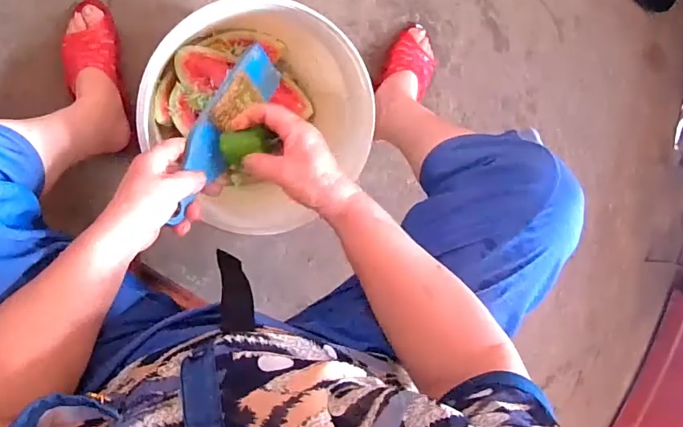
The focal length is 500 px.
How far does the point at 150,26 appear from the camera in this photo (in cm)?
66.4

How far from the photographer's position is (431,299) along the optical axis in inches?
15.69

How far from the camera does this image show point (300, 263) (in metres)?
0.866

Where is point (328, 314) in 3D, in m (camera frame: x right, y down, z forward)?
(-0.012, 0.107, 0.517)

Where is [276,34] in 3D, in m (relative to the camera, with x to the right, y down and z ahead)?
(-0.092, -0.262, 0.687)

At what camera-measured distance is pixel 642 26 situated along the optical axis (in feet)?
3.655

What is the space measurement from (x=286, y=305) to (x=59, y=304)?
560 mm

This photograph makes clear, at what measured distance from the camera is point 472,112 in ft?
3.068

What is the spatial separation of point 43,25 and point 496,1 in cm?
83.6

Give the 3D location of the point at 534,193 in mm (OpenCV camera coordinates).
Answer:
(191, -14, 464)

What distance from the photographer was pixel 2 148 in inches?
14.94

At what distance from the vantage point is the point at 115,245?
0.385m

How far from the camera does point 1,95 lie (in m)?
0.597

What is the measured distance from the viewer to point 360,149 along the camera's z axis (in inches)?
23.16
